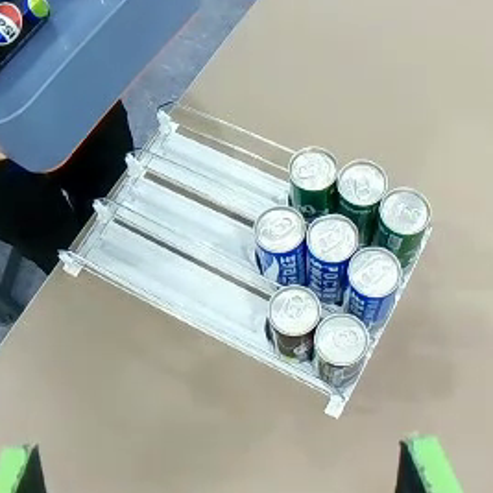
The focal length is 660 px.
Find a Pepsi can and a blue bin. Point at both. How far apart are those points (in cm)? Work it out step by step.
Pepsi can: at (373, 274), depth ≈ 61.9 cm
Blue bin: at (91, 61), depth ≈ 56.4 cm
Offset in the image plane ≈ 32.2 cm
Depth offset = 61.9 - 56.4 = 5.5 cm
Distance = √(offset in the image plane² + depth offset²) = √(32.2² + 5.5²) = 32.7 cm
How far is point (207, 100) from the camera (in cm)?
89.0
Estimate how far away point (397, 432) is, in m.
0.694
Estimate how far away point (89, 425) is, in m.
0.737
